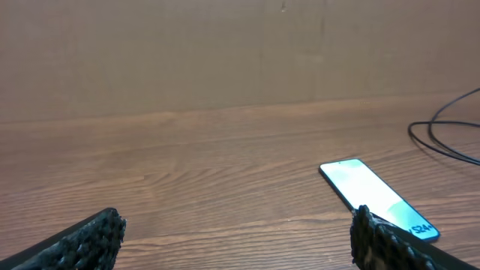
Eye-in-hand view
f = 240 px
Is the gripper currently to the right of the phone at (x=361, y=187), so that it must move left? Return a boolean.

false

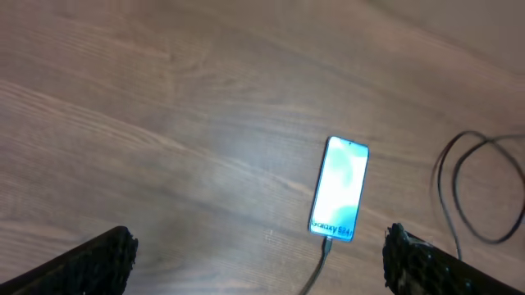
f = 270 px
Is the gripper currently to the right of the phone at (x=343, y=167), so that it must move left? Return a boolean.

false

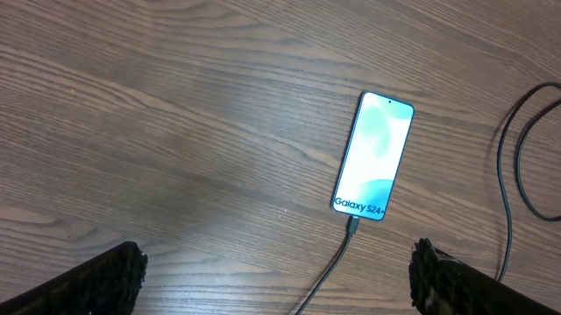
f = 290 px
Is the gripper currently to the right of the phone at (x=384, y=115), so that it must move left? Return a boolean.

false

